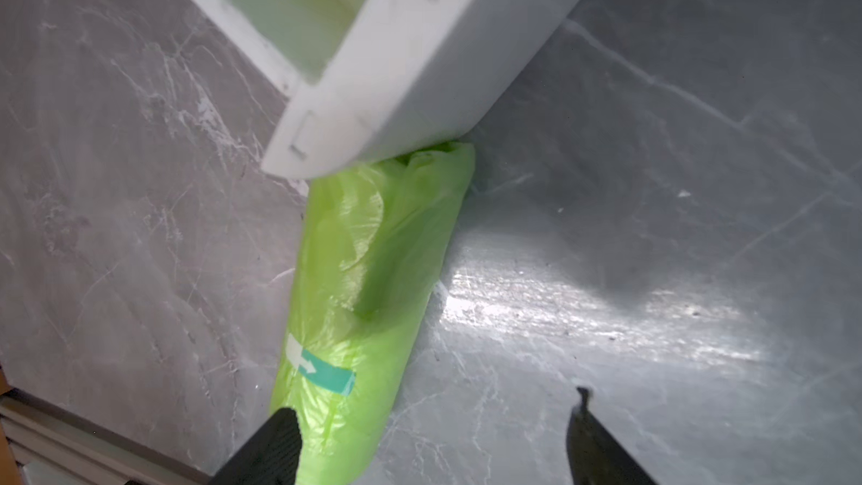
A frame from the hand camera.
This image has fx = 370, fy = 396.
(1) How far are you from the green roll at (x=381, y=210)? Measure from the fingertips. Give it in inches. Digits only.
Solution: 2.2
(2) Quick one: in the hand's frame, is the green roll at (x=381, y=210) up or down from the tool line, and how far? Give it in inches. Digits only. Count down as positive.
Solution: -1.8
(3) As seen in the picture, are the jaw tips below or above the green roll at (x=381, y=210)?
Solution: below
